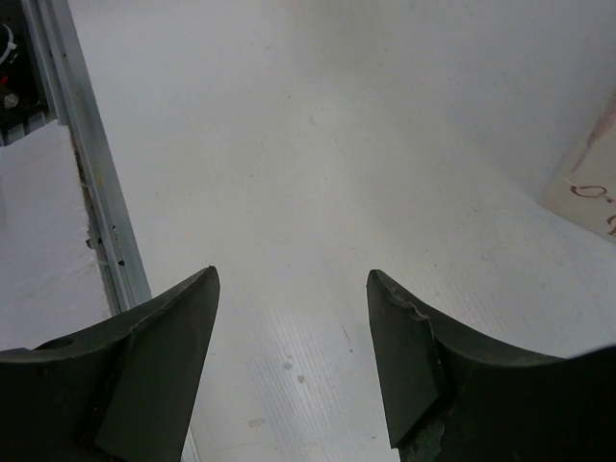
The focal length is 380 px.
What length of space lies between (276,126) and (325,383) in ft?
0.793

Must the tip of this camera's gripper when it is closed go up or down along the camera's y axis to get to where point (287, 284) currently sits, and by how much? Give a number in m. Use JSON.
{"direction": "down", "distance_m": 0.025}

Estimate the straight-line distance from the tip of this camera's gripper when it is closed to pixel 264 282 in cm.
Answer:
19.3

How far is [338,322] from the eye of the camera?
31.6 cm

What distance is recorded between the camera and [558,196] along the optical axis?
0.276m

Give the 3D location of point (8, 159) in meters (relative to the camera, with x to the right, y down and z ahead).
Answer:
(-0.352, -0.091, 0.437)

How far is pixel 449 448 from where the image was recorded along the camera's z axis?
7.2cm

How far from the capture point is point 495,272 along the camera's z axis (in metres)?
0.299

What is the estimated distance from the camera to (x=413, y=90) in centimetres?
34.9

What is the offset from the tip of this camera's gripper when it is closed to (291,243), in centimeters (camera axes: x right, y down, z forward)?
(-0.9, -1.0, 19.1)

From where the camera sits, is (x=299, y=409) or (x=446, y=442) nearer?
(x=446, y=442)

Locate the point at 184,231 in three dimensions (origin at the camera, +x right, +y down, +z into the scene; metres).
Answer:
(-0.121, -0.005, 0.366)

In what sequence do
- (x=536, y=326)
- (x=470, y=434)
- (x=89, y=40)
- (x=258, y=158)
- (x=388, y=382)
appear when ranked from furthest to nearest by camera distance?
(x=89, y=40) → (x=258, y=158) → (x=536, y=326) → (x=388, y=382) → (x=470, y=434)

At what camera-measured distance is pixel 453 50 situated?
35.0 cm

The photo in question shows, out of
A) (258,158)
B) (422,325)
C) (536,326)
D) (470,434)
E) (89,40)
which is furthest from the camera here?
(89,40)

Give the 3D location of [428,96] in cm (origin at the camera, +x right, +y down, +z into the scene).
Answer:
(11.1, -12.9, 34.5)

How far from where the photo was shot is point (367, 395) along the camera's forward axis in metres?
0.298

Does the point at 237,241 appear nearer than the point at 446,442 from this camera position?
No

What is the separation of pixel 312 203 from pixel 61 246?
269 millimetres

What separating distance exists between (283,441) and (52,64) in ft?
1.669

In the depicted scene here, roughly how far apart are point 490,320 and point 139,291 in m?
0.315

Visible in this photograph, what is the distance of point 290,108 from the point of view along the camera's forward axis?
0.373 m

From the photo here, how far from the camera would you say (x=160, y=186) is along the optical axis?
15.12 inches

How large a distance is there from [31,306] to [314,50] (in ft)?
1.280

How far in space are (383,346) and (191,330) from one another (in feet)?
0.200

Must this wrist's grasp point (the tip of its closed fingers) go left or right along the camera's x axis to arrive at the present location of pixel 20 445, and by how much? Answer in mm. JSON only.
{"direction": "left", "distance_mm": 34}

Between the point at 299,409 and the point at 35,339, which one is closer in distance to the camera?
the point at 299,409
